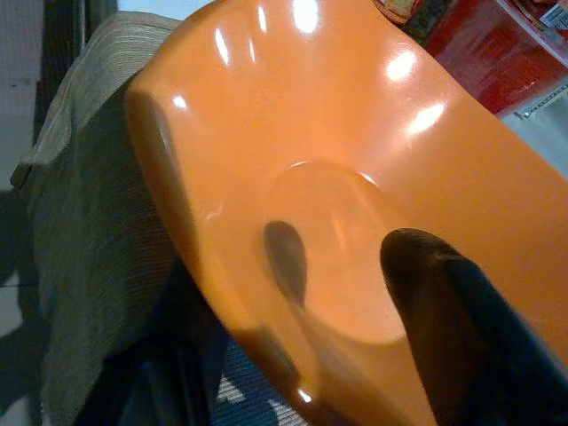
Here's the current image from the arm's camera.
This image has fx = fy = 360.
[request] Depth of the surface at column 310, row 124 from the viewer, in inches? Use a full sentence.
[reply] The distance between the lens and the surface at column 310, row 124 is 7 inches.
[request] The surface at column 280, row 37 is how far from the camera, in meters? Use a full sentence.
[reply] From the lens, the surface at column 280, row 37 is about 0.14 meters away.
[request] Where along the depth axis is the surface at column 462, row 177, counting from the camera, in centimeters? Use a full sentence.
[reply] The estimated depth of the surface at column 462, row 177 from the camera is 20 centimeters.
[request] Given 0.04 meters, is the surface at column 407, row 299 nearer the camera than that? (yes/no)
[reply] no
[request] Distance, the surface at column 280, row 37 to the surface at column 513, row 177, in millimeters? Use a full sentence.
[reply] Taking depth into account, the surface at column 280, row 37 and the surface at column 513, row 177 are 139 millimeters apart.
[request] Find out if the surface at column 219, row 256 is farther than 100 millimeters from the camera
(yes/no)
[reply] no
